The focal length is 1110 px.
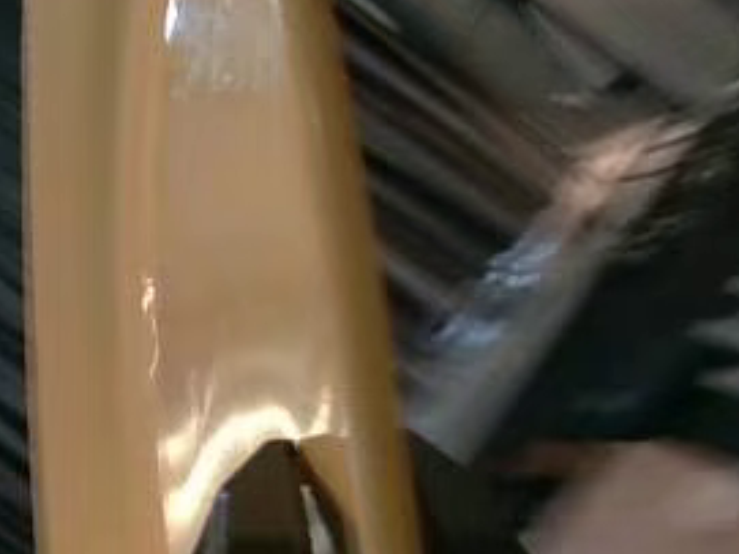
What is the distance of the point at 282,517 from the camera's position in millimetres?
84

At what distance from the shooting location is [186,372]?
0.521 ft

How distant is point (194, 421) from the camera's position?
0.155m

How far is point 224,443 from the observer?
0.470 ft

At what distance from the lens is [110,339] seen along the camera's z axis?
0.183 metres

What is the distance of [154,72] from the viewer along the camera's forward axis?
163mm

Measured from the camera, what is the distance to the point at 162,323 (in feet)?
0.548

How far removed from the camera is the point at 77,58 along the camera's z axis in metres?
0.181

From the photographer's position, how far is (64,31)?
183mm
